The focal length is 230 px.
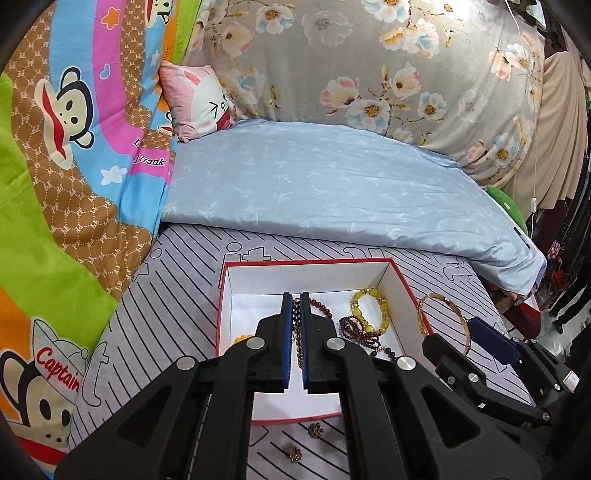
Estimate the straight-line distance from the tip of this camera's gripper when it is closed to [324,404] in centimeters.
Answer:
16.2

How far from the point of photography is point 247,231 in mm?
408

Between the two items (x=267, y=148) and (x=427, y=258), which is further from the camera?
(x=267, y=148)

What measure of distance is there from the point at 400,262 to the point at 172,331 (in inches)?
15.49

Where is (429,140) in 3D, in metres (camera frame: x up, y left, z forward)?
(0.531, -0.715, 0.977)

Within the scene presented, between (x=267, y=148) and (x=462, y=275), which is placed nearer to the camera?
(x=462, y=275)

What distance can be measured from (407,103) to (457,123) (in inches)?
11.73

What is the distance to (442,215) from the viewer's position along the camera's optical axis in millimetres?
521

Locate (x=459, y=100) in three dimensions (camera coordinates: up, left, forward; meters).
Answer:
(0.707, -0.830, 0.763)

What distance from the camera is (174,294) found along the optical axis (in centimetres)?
28.6

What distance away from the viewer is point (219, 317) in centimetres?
20.9

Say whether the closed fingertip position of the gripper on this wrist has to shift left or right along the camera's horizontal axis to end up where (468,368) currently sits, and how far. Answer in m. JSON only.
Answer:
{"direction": "right", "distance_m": 0.097}

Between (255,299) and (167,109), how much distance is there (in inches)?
30.39

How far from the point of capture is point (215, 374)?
0.203 ft

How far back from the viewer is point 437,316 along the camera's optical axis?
0.30m

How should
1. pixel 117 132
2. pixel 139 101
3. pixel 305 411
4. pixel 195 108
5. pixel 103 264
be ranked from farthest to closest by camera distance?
pixel 195 108, pixel 139 101, pixel 117 132, pixel 103 264, pixel 305 411

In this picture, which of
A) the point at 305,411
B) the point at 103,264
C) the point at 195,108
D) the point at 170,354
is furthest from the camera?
the point at 195,108

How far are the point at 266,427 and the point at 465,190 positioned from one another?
1042 millimetres

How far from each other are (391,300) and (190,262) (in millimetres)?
316

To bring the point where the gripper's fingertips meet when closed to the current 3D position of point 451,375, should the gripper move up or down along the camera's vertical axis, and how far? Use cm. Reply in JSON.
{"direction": "down", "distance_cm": 4.1}

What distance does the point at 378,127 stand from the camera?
1004mm

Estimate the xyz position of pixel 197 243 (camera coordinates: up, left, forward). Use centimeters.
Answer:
(-0.6, 17.3, 37.7)

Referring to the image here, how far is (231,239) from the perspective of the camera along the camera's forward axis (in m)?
0.40

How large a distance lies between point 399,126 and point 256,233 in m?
1.00

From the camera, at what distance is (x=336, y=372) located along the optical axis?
0.07 m

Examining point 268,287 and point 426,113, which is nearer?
point 268,287

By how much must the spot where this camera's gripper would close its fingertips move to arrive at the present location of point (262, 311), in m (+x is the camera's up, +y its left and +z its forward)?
(-0.060, 0.044, 0.161)
